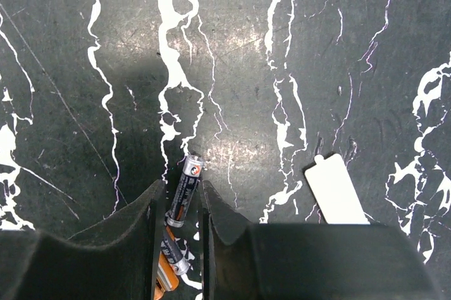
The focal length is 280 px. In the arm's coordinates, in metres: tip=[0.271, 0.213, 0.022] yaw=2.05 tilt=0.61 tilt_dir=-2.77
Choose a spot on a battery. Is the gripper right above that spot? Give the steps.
Battery: at (176, 214)
Spot straight below the gripper: (180, 184)
Gap right in the picture: about -0.003 m
Gap up in the picture: about -0.018 m
Picture right, in the arm's axes = (cos(yaw), sin(yaw)) = (cos(2.05), sin(2.05)) = (-0.461, 0.887)
Picture up, in the arm's axes = (-sin(yaw), cos(yaw)) = (-0.887, -0.461)
Move = gap right * picture right + gap up * picture up = -0.003 * (-0.461, 0.887) + (-0.018) * (-0.887, -0.461) = (0.017, 0.006) m
Target = tip + move = (0.271, 0.213) + (0.017, 0.006) = (0.288, 0.219) m
Length of the move = sqrt(0.017^2 + 0.006^2) = 0.018 m
Lined up (within 0.02 m)? 0.018 < 0.02, so yes
